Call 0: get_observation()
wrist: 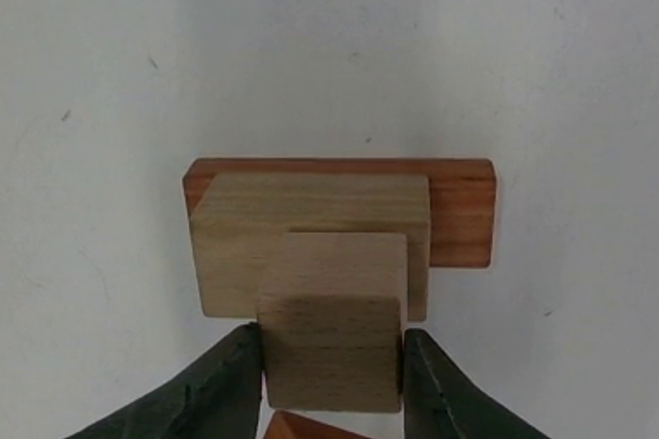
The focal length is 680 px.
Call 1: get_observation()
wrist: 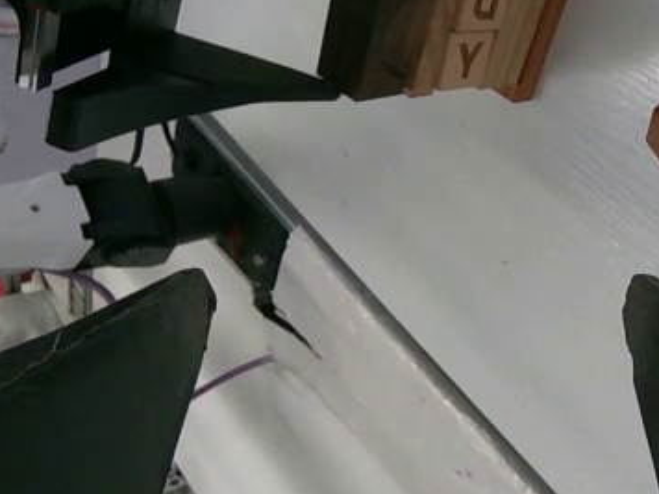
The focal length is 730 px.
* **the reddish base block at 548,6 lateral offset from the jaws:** Right by 5.9cm
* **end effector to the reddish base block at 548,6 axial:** 23.1cm
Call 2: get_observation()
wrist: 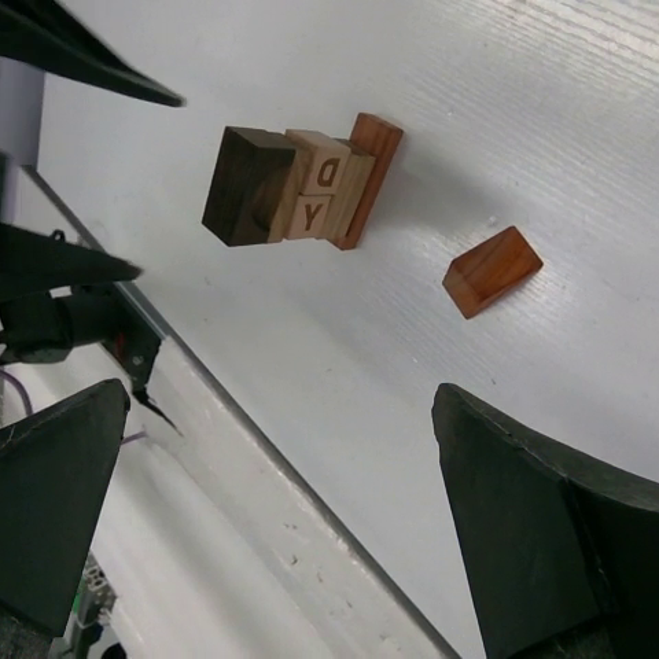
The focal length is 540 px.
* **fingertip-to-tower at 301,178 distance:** 19.3cm
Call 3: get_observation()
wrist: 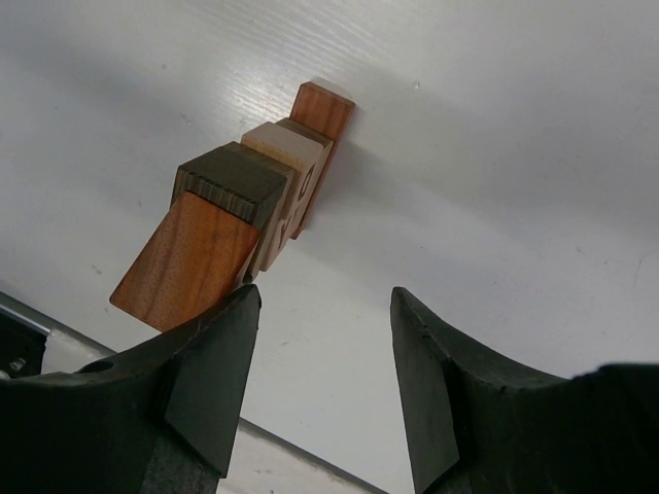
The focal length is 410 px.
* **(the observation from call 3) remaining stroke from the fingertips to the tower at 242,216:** 1.1cm
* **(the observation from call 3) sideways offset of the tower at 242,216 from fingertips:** Left by 2.6cm
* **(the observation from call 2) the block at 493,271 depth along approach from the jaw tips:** 13.9cm
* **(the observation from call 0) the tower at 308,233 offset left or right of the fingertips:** Left by 0.6cm
